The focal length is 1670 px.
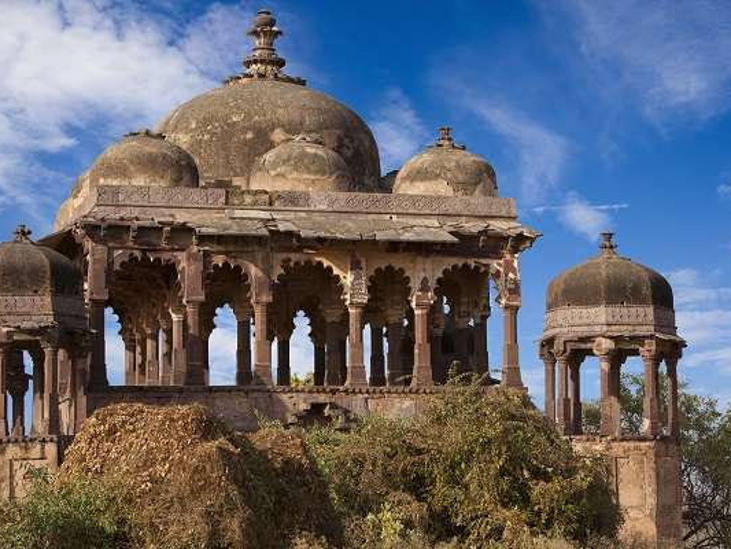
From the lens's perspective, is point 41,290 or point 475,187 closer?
point 41,290

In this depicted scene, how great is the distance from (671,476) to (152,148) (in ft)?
33.0

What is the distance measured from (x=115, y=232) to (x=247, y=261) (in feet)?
7.27

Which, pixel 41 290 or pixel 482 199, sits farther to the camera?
pixel 482 199

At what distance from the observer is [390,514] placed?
19.6 metres

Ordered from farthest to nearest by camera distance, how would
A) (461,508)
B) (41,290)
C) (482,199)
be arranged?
(482,199) → (41,290) → (461,508)

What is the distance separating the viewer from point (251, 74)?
3219 cm

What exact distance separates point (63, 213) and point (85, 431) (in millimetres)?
14231

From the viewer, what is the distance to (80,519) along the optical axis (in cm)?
1528

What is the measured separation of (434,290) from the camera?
2891cm

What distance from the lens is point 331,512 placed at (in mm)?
17281

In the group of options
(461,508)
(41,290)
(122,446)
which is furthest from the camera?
(41,290)

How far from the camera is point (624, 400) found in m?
34.0

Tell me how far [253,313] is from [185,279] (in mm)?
2515

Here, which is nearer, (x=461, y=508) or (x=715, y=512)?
(x=461, y=508)

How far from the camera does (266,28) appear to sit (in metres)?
32.6

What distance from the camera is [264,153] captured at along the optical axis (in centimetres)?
3006

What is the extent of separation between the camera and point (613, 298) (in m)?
26.5

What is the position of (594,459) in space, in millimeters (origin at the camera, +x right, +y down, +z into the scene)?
(3197, 2575, 23345)

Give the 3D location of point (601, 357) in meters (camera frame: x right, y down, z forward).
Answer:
(3.75, 1.32, 26.60)

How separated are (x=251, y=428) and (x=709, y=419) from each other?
34.4 ft

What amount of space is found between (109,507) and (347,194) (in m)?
13.6

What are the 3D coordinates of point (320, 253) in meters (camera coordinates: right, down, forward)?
(-0.76, -0.36, 28.09)
